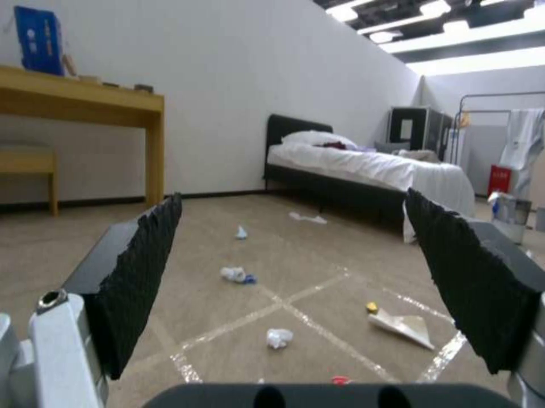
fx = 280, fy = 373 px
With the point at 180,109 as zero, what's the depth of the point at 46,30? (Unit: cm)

-102

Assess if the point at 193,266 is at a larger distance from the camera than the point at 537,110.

No.

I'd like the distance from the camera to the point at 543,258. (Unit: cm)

233

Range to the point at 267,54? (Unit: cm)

358

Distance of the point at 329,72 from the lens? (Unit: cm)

445

